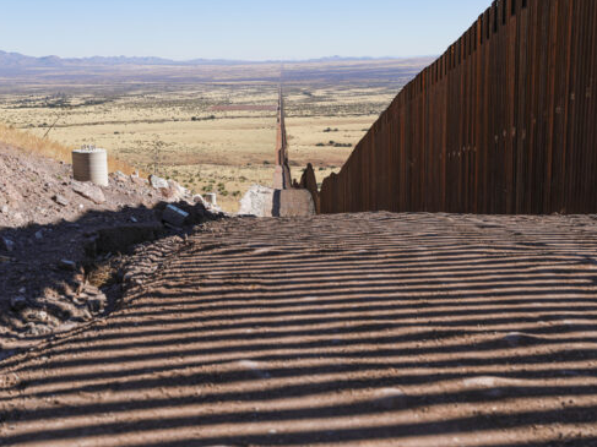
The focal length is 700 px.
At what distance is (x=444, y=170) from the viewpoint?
866cm

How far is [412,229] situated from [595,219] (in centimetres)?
140

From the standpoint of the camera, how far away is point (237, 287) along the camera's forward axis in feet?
12.6

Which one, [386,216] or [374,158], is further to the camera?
[374,158]

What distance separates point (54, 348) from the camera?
3.26 meters

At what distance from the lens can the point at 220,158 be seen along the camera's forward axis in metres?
44.9

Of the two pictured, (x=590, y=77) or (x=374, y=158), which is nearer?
(x=590, y=77)

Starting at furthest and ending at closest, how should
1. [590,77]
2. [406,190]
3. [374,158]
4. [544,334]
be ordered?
[374,158] → [406,190] → [590,77] → [544,334]

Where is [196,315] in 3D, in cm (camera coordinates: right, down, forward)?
(-50, 46, 345)

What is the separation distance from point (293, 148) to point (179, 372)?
4975cm

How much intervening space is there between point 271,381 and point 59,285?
3.45m

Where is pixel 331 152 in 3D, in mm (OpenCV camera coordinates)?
(2326, -4993, 48779)

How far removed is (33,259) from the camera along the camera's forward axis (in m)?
6.45

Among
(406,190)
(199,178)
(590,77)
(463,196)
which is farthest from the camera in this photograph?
(199,178)

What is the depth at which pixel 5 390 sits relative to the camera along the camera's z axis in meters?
2.80

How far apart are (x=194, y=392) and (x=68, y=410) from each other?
46cm

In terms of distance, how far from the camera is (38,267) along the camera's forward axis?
235 inches

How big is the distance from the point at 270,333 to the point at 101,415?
858 millimetres

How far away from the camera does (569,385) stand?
239 cm

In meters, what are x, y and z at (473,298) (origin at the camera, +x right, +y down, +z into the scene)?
(0.83, 0.36, 3.30)

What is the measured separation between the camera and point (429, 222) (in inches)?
240

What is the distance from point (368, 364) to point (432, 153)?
22.1 feet

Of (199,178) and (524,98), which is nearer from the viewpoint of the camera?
(524,98)
